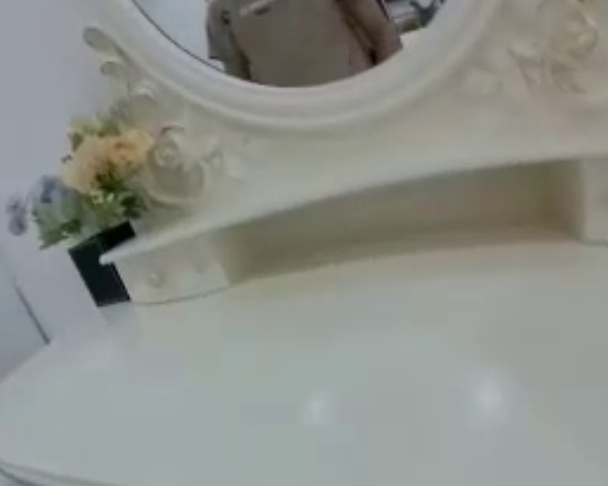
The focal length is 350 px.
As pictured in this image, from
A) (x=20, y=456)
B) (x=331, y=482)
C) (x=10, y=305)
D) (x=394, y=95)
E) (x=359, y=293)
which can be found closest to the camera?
(x=331, y=482)

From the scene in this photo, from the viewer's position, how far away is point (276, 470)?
7.08 inches

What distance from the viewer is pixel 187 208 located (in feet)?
1.76

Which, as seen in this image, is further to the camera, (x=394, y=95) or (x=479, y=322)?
(x=394, y=95)

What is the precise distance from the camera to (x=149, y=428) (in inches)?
9.04

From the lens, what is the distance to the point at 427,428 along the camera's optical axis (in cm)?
19.4

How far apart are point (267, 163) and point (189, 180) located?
4.62 inches

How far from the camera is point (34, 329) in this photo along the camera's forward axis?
85.1 cm

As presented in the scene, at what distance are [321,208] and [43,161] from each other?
58.2 cm

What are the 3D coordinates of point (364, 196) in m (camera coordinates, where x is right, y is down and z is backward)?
(0.065, -0.049, -0.418)

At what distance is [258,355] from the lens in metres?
0.30

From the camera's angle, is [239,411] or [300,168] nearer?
[239,411]

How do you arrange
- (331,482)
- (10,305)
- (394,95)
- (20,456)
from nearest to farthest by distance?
(331,482) → (20,456) → (394,95) → (10,305)

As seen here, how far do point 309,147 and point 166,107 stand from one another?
209mm

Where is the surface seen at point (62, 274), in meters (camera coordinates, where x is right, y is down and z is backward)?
(-0.570, 0.051, -0.731)

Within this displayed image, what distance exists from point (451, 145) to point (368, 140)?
94 millimetres

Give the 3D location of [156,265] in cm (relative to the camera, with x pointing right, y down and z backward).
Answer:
(-19.2, 2.4, -45.4)

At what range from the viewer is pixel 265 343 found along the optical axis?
317 mm

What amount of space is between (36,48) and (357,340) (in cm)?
71.3

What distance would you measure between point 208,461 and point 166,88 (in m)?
0.48

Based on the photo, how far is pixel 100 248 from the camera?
0.51 m

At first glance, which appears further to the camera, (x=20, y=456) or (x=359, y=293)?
(x=359, y=293)

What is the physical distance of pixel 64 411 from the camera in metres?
0.27
